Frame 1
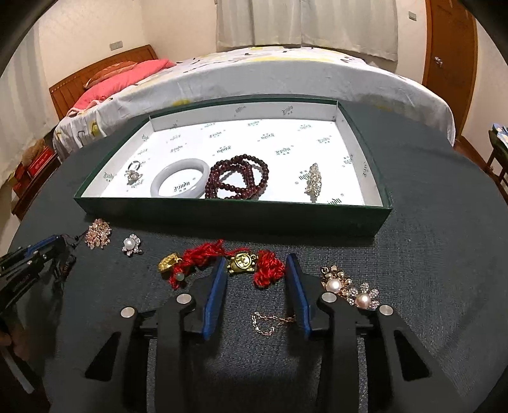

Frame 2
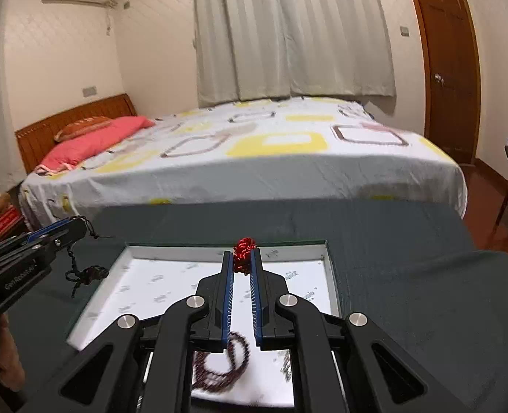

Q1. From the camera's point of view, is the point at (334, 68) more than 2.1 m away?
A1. No

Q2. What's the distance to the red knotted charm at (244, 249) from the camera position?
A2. Around 0.13 m.

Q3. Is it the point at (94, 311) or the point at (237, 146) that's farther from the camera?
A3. The point at (237, 146) is the farther one.

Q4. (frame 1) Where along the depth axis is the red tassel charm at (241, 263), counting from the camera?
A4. The camera is 0.13 m from the red tassel charm at (241, 263).

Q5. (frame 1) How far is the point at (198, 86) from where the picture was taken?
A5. I'd say 0.46 m.

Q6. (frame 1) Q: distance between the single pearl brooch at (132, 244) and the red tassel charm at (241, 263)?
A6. Straight line: 0.10 m.

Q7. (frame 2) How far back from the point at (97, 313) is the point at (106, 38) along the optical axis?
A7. The point at (106, 38) is farther by 1.16 m.

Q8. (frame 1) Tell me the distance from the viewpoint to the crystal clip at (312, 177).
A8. About 0.17 m from the camera.

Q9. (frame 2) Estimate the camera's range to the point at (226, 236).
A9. I'd estimate 0.41 m.

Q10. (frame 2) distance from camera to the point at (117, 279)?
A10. Looks like 0.31 m.

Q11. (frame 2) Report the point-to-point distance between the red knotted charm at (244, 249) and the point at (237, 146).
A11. Around 0.51 m, point to point.

